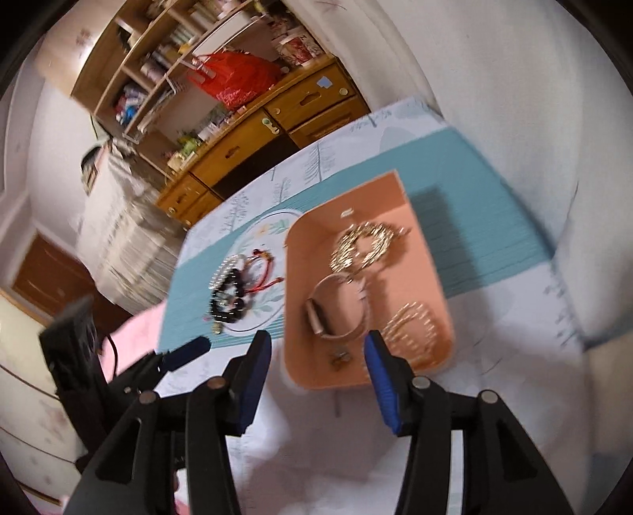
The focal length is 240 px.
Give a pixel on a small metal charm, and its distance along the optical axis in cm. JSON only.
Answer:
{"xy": [339, 359], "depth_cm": 19.8}

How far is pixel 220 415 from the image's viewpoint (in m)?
0.062

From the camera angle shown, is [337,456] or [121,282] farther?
[121,282]

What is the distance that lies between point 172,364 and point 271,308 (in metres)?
0.135

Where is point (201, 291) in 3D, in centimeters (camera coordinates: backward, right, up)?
(-41.2, -21.5, -3.5)

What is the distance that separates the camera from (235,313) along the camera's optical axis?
1.009 ft

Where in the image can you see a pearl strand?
(412, 329)

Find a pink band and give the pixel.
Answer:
[336,309]

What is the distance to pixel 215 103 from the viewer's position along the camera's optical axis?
3.694 feet

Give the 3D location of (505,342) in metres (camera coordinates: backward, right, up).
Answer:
(-0.133, 0.138, -0.051)

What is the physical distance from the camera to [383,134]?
326 mm

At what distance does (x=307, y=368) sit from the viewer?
19.5cm

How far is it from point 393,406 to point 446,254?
16.4 cm

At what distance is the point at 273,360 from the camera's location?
248mm

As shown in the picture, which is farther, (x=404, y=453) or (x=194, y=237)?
(x=194, y=237)

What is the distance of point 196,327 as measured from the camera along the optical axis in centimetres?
36.9

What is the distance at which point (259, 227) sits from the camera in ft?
1.282

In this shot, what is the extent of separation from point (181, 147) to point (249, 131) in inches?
30.93

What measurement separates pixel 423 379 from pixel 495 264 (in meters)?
0.146

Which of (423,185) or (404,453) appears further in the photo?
(423,185)
